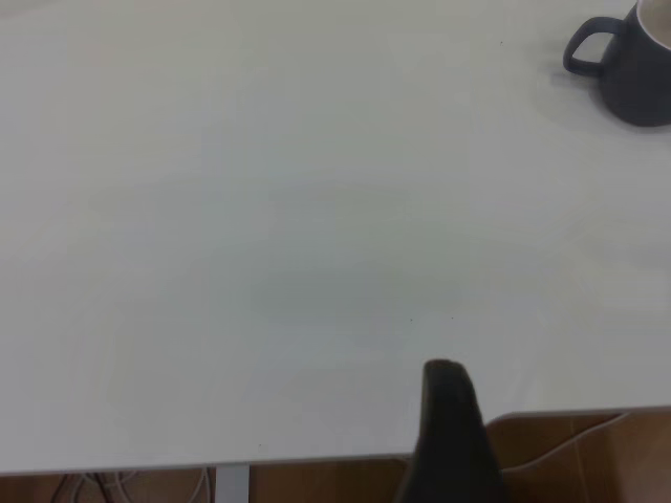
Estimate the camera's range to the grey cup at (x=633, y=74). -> around 20.0 inches
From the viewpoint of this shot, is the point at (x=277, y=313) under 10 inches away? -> no
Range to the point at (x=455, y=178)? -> around 21.2 inches
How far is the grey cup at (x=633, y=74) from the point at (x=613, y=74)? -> around 1.0 inches
